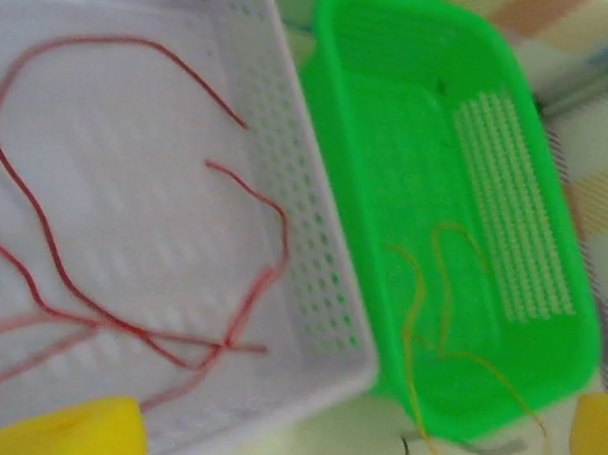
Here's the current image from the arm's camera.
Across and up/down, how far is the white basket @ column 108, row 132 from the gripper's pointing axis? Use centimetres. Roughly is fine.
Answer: 17 centimetres to the left / 4 centimetres down.
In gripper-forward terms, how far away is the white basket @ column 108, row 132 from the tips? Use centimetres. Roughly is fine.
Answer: About 30 centimetres.
